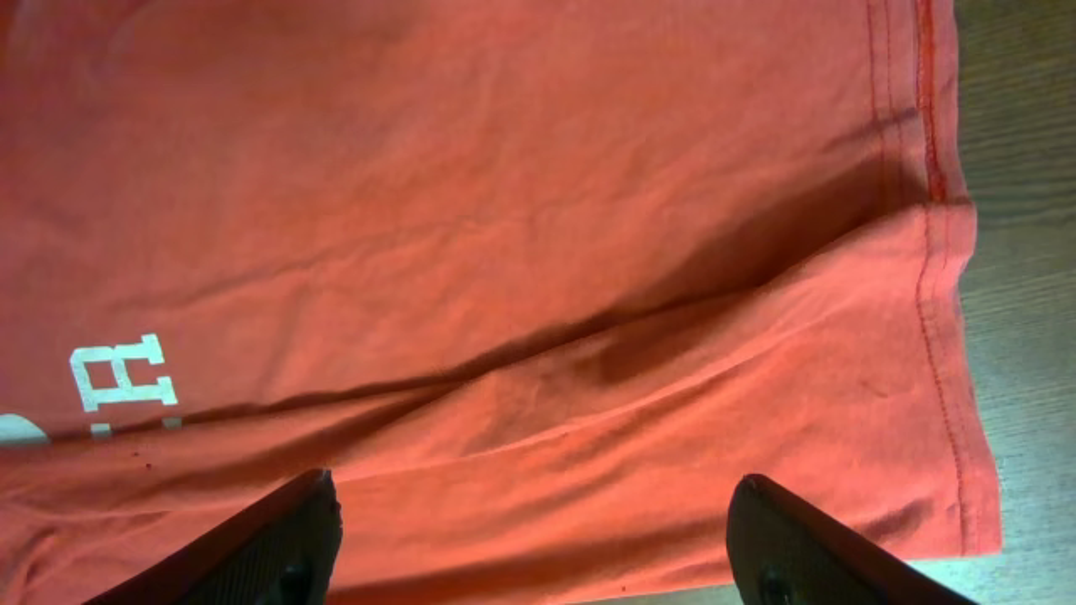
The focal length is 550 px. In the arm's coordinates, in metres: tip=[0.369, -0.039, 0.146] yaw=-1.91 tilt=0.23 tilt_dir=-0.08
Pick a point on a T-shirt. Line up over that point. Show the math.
T-shirt: pixel (513, 254)
Spot straight below the gripper: (555, 307)
Gap right in the image ≈ -0.019 m
Gap up in the image ≈ 0.024 m
Image right, in the arm's axes = (cos(yaw), sin(yaw)) = (cos(-1.91), sin(-1.91)) = (-0.333, -0.943)
Image up, in the arm's axes = (-sin(yaw), cos(yaw)) = (0.943, -0.333)
Move = gap right × image right + gap up × image up = -0.019 × (-0.333, -0.943) + 0.024 × (0.943, -0.333) = (0.029, 0.010) m
New position = tip + move = (0.369, -0.039) + (0.029, 0.010) = (0.398, -0.029) m
Length of the move = √(0.029² + 0.010²) = 0.031 m
Lined up before moving (within 0.02 m)? 0.031 ≥ 0.02, so no
